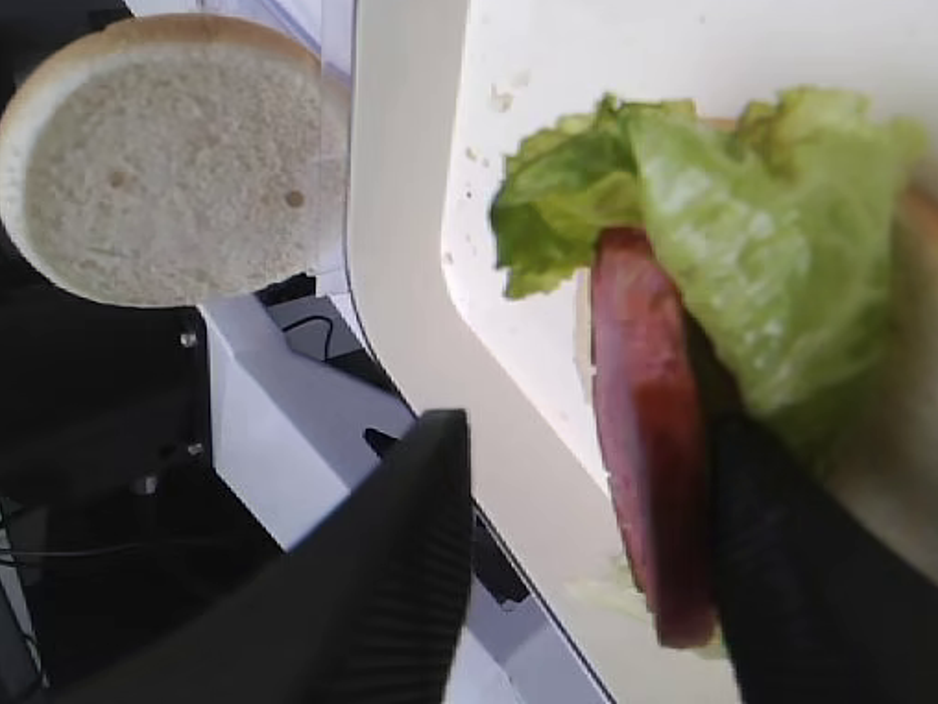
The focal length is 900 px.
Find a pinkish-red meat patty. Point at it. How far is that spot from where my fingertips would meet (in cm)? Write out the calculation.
Where the fingertips would meet: at (591, 482), depth ≈ 11.9 cm
Pinkish-red meat patty: at (647, 448), depth ≈ 11.4 cm
Forward = object depth − fingertip depth = 11.4 − 11.9 = -0.5 cm
Right of the fingertips ≈ 0.7 cm
Down from the fingertips ≈ -0.6 cm
Total distance = √(forward² + right² + down²) = √((-0.5)² + 0.7² + (-0.6)²) = 1.0 cm
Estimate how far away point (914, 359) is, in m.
0.119
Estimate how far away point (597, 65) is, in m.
0.179
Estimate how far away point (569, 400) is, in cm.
21.7
